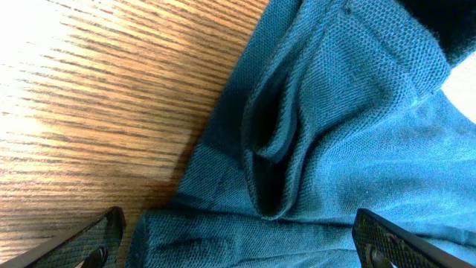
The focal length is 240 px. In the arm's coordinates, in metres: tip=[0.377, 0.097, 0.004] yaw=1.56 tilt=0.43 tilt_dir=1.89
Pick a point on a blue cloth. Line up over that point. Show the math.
Blue cloth: pixel (339, 136)
Going straight down, the gripper lands at: (223, 199)
Offset right in the image ≈ 0.048 m
Offset up in the image ≈ 0.029 m
Image right, in the arm's axes = (cos(yaw), sin(yaw)) = (cos(1.56), sin(1.56)) = (0.011, 1.000)
Image up, in the arm's axes = (-sin(yaw), cos(yaw)) = (-1.000, 0.011)
Move = offset right × image right + offset up × image up = 0.048 × (0.011, 1.000) + 0.029 × (-1.000, 0.011) = (-0.028, 0.048) m
Goal = tip + move = (0.377, 0.097) + (-0.028, 0.048) = (0.349, 0.145) m
Distance to move = √((-0.028)² + 0.048²) = 0.056 m
Lined up before moving (within 0.02 m)? 0.056 ≥ 0.02, so no
